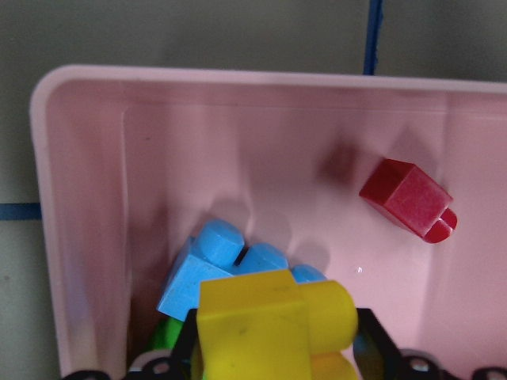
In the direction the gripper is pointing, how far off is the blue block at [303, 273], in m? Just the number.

0.069

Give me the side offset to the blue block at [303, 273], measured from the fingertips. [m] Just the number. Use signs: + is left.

-0.017

